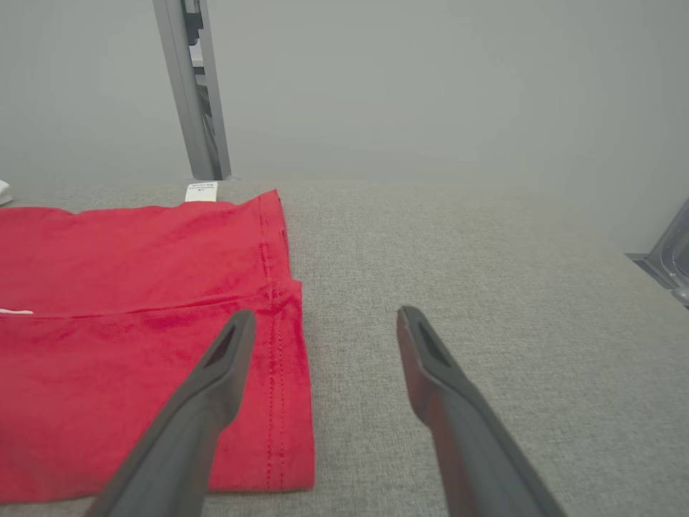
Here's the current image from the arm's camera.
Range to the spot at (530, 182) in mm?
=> Around 691 mm
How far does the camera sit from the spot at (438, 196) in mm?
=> Around 362 mm
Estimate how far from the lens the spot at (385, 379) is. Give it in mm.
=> Around 172 mm
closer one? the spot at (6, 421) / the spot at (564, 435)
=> The spot at (6, 421)
